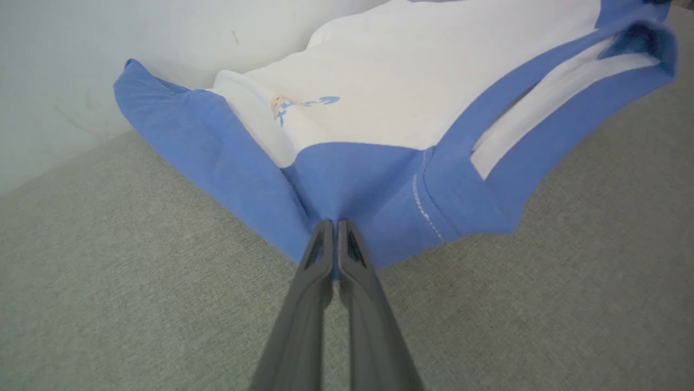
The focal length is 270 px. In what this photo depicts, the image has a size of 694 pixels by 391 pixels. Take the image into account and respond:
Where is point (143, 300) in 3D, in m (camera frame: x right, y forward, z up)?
(-0.117, 0.152, -0.064)

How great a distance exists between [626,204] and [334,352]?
0.640 feet

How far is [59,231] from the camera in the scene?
201mm

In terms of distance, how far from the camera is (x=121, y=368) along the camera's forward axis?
13.1 cm

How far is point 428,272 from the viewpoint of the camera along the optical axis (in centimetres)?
14.4

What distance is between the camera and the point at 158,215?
7.57 inches

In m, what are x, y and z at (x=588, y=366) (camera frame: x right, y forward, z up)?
(0.112, 0.117, -0.082)

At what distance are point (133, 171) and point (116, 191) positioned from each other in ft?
0.08

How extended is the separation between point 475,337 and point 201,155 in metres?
0.20

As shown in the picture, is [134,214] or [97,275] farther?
[134,214]

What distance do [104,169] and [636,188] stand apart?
0.43 m

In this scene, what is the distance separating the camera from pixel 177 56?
0.39m

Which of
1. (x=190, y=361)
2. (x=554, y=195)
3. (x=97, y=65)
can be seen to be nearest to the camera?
(x=190, y=361)

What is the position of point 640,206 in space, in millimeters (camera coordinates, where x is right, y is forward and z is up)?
(184, 157, -10)

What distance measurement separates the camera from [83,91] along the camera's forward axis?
0.35m

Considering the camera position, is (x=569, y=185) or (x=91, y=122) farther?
(x=91, y=122)

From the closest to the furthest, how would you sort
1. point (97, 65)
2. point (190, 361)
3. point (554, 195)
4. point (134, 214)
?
1. point (190, 361)
2. point (554, 195)
3. point (134, 214)
4. point (97, 65)

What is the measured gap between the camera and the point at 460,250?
149 mm

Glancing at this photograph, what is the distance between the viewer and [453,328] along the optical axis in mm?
129

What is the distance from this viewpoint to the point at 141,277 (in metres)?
0.16

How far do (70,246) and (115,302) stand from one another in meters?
0.08

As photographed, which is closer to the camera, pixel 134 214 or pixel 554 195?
pixel 554 195

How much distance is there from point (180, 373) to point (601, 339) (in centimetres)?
20.5
